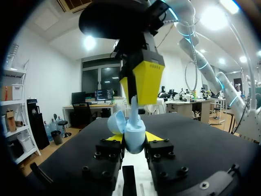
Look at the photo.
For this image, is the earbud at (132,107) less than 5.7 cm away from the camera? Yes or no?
no

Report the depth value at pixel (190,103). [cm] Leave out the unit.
138.0

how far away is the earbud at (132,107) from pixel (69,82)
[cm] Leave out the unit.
309.5

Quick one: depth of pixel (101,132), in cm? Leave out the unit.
37.4

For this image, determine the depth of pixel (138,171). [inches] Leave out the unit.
5.3

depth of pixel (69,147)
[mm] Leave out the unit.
208

